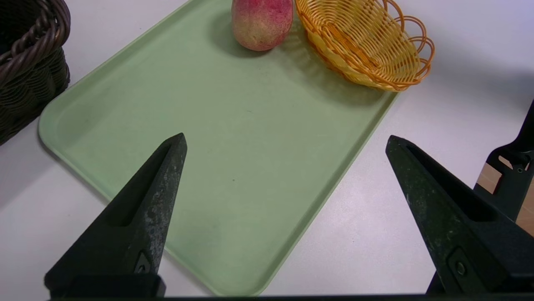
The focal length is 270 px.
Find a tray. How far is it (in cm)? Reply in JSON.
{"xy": [277, 121], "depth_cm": 30.4}
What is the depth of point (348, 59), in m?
0.28
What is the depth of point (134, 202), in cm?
7.9
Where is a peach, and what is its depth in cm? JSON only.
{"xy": [262, 17], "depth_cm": 27.4}
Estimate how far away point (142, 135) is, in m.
0.27
